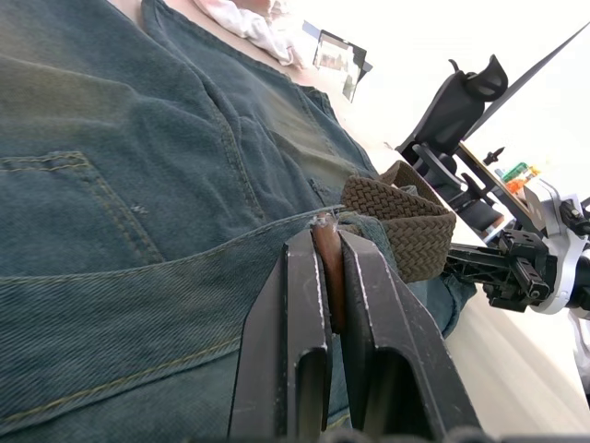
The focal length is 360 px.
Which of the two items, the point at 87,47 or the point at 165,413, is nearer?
the point at 165,413

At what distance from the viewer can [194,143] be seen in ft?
0.771

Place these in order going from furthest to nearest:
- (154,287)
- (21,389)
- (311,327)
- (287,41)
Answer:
(287,41) > (154,287) > (21,389) > (311,327)

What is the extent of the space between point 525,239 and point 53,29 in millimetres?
371

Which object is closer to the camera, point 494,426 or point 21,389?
point 21,389

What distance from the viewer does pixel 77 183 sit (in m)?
0.157

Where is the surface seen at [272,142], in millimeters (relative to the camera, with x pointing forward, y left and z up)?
(307, 19, 67)

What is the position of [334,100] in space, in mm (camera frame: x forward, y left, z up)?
(624, -68, 209)

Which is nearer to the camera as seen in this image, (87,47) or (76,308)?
(76,308)

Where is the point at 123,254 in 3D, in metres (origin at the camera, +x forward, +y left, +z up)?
(0.145, 0.068, -0.013)

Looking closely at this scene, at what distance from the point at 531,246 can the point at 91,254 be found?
0.982 feet

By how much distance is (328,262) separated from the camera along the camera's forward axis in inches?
3.27

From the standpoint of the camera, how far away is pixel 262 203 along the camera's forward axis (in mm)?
234

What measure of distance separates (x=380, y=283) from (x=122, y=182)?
14.6 centimetres

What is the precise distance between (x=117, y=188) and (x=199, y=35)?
292mm

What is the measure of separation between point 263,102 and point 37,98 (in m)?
0.225

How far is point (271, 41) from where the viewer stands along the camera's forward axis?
1.719ft

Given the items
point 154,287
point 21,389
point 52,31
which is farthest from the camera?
point 52,31

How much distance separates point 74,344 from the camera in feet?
0.356

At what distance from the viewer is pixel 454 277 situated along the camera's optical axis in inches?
12.13

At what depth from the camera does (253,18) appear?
504mm

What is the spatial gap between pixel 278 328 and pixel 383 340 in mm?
18

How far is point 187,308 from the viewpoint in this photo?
0.466 ft
